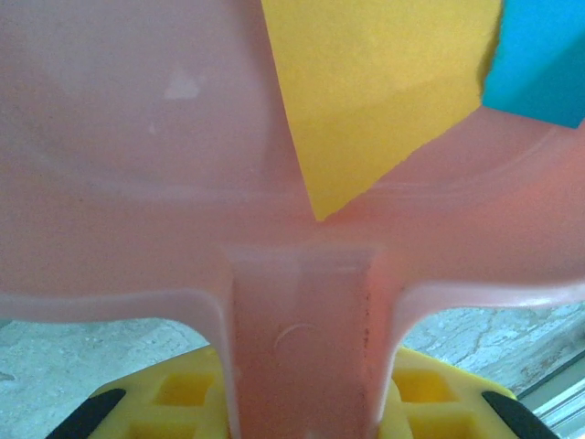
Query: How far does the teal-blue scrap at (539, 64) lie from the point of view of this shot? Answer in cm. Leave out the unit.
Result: 6.9
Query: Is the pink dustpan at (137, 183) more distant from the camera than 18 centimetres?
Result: no
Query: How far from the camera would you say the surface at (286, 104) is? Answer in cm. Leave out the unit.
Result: 7.1
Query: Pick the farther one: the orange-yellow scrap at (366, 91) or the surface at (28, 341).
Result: surface at (28, 341)
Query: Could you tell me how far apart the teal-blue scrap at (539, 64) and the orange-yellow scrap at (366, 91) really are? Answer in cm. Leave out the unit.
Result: 3.4
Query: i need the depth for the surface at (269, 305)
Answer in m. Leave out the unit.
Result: 0.058
